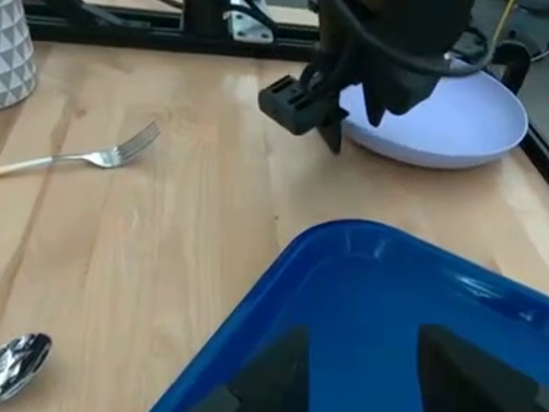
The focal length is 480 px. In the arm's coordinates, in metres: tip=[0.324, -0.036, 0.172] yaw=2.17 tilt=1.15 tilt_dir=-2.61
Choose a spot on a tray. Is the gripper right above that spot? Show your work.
Tray: pixel (376, 333)
Where the gripper would land: below the picture
Offset right in the picture ≈ 0.056 m
Offset up in the picture ≈ 0.136 m
Picture right, in the arm's axes = (cos(yaw), sin(yaw)) = (cos(2.17), sin(2.17)) = (-0.564, 0.826)
Picture up, in the arm's axes = (-sin(yaw), cos(yaw)) = (-0.826, -0.564)
Move = offset right * picture right + offset up * picture up = 0.056 * (-0.564, 0.826) + 0.136 * (-0.826, -0.564) = (-0.144, -0.030) m
New position = tip + move = (0.324, -0.036) + (-0.144, -0.030) = (0.180, -0.066) m
Distance to move = sqrt((-0.144)^2 + (-0.030)^2) = 0.147 m
Lined up (within 0.02 m)? 0.147 >= 0.02, so no
